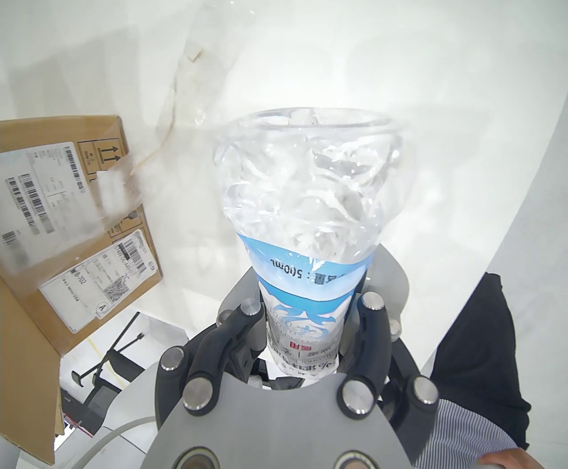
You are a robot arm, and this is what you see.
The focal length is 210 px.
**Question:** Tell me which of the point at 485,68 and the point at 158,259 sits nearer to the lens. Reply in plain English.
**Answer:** The point at 485,68 is nearer.

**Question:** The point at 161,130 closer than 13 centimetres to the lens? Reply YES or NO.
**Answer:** NO.

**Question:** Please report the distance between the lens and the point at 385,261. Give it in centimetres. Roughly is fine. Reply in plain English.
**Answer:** The camera is 10 centimetres from the point at 385,261.

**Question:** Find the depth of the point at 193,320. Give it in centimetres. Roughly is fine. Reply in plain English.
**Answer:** It's about 38 centimetres away.

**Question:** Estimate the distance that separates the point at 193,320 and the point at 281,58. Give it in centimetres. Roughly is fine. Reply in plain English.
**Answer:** It's about 39 centimetres.

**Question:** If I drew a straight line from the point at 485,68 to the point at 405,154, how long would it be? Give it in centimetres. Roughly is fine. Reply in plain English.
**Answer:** Somewhere around 7 centimetres.

